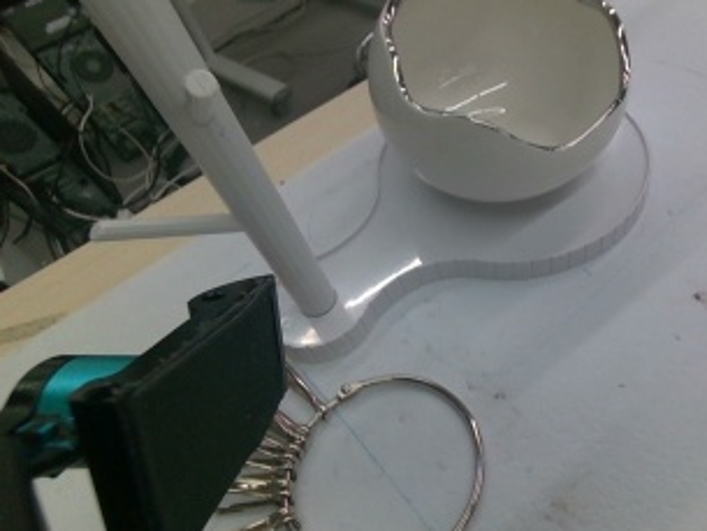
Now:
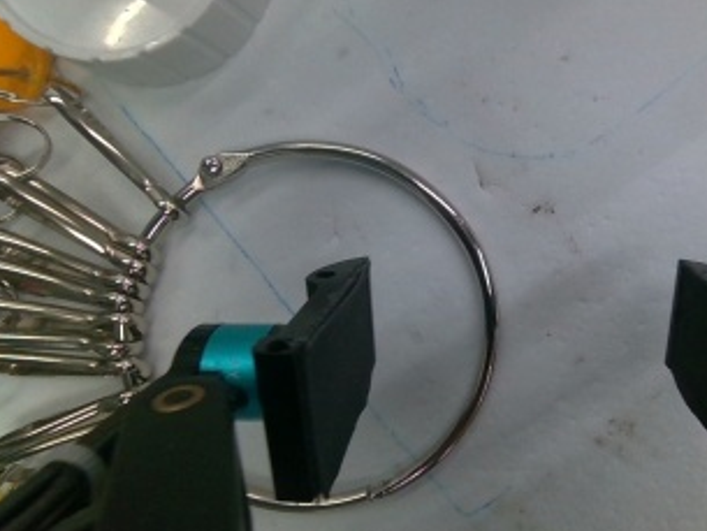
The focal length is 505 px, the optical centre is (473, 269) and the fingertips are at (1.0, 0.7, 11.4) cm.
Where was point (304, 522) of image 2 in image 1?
out of view
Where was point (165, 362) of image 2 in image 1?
[304, 499]
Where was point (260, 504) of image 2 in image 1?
out of view
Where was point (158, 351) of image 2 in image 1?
[301, 491]
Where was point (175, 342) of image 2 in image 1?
[310, 487]
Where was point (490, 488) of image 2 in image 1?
out of view
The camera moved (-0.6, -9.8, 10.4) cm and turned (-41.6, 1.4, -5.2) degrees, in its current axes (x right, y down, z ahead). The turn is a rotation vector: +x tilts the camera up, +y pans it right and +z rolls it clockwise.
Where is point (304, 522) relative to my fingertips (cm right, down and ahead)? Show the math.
Same point in image 1: out of view, so can't triangulate
Estimated depth ≈ 12.2 cm
Right of the camera = (x − centre x) × depth ÷ focal length = (304 − 473) × 12.2 ÷ 505 = -4.1 cm
Down from the camera = (y − centre y) × depth ÷ focal length = (522 − 269) × 12.2 ÷ 505 = 6.1 cm
From the fingertips = (right, down, depth) − fingertips = (-4.1, 6.1, 12.2) − (1.0, 0.7, 11.4) = (-5.1, 5.4, 0.8) cm
Between the fingers? no
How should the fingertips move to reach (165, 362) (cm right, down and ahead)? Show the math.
Same point in image 1: (304, 499)
Lens distortion: small
Without the rotation = (304, 499) rotated by (41.6, -1.4, 5.2) degrees = (294, 98)
Shift in y = 98 − 362 = -264 px
Pixels from centre = 98 − 269 = -171 px
Depth = (focal length × move down − pixels from centre × move ahead) ÷ shift = (505 × (-9.8) − (-171) × 10.4) ÷ (-264) = (-4949 − (-1778.4)) ÷ (-264) = -3170.6 ÷ (-264) = 12.0 cm
Right of the camera = (x − centre x) × depth ÷ focal length = (165 − 473) × 12.0 ÷ 505 = -7.3 cm
Down from the camera = (y − centre y) × depth ÷ focal length = (362 − 269) × 12.0 ÷ 505 = 2.2 cm
From the fingertips = (right, down, depth) − fingertips = (-7.3, 2.2, 12.0) − (1.0, 0.7, 11.4) = (-8.3, 1.5, 0.6) cm
Between the fingers? no
